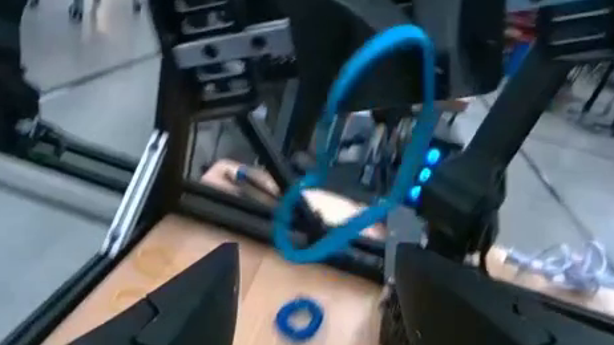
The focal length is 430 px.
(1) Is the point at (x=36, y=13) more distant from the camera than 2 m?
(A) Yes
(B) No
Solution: A
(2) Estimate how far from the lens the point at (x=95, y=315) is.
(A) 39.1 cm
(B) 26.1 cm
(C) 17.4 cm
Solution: A
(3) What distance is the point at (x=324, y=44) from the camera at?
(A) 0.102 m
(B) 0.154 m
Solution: B
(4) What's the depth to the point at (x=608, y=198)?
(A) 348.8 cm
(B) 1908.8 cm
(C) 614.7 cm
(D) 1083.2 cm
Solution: A
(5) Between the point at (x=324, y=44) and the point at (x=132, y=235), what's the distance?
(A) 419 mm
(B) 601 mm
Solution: A
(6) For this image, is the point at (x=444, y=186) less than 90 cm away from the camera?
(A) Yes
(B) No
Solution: A
